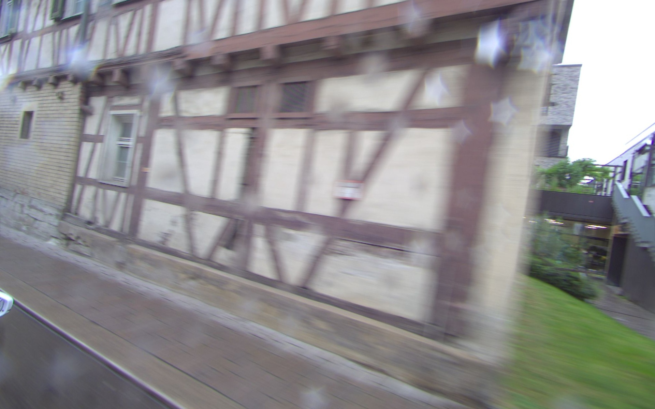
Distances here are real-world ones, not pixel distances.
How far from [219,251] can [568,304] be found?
7.48 m

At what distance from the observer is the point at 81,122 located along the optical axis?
22.8 feet

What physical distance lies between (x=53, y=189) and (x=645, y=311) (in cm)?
1782

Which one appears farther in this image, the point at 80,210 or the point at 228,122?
the point at 80,210

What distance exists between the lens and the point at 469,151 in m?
3.07

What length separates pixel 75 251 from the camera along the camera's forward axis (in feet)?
20.9

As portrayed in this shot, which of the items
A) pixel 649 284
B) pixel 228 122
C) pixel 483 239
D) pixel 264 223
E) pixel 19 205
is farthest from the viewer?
pixel 649 284

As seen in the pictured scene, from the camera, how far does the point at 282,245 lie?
13.2 ft

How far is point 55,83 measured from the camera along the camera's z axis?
7.37 meters

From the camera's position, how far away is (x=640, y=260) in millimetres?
13229

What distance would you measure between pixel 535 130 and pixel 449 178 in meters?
0.77

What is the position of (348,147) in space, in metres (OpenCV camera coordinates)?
(0.21, -0.70, 3.69)

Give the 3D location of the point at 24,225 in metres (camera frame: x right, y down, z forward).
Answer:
(-6.98, 0.25, 7.72)

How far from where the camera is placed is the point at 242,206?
445 centimetres

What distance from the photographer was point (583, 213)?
62.6ft

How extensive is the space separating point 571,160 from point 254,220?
25.2 m

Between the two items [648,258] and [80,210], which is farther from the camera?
[648,258]

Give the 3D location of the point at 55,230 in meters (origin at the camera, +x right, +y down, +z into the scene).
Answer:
(-5.66, 0.34, 6.96)

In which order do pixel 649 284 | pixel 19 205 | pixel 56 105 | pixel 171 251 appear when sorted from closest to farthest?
pixel 171 251 → pixel 56 105 → pixel 19 205 → pixel 649 284

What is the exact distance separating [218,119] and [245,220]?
1517 millimetres

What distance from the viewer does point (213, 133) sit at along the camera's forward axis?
15.8 feet

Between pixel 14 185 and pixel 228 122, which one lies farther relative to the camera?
pixel 14 185

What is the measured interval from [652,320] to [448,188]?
1101 cm
